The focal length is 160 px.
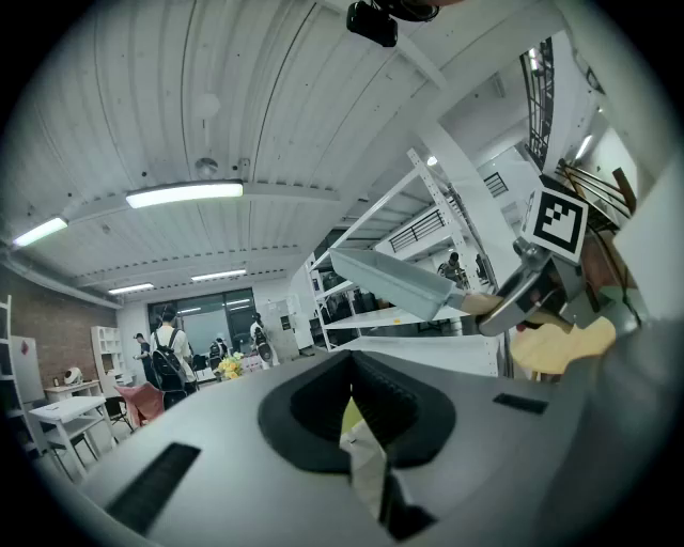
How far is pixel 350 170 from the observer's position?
6.622 ft

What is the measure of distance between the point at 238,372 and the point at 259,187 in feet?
6.295

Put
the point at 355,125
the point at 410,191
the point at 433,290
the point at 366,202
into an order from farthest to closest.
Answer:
the point at 366,202
the point at 355,125
the point at 410,191
the point at 433,290

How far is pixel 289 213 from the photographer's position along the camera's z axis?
254.2 cm

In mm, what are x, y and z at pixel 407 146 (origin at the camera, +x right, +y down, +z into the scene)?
(687, -1392, 1448)

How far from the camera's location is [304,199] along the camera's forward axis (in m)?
2.023

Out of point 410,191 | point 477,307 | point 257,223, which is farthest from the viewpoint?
point 257,223

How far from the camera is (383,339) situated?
2.027 m

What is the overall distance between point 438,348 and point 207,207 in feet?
10.309

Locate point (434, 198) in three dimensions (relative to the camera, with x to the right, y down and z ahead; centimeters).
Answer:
(49.6, -41.7, 78.6)

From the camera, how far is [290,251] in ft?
12.354

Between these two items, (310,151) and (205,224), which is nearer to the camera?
(310,151)

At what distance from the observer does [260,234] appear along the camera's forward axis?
2865 millimetres

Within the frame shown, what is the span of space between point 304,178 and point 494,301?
231.5cm

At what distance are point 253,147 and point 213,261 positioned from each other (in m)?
2.582

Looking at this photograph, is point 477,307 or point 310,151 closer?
point 477,307

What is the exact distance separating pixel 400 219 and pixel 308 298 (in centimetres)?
457.1

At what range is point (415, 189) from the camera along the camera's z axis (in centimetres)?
106.1

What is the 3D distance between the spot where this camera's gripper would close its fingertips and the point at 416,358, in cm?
140.3

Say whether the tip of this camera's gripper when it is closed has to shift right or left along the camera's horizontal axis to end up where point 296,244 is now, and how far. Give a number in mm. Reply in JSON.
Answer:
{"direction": "left", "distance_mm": 1183}

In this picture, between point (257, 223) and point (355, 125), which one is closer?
point (355, 125)

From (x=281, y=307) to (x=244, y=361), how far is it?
201.8 centimetres

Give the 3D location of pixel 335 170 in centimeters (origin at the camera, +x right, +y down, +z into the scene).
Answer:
(-13.8, -137.8, 195.1)

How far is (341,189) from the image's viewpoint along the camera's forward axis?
7.572 feet

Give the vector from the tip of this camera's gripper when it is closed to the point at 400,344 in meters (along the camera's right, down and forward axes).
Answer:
(0.595, 0.738, 1.530)

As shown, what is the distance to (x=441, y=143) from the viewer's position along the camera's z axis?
3.360 feet

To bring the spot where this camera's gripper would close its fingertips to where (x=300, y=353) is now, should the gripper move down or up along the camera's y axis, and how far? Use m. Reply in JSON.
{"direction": "down", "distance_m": 2.444}
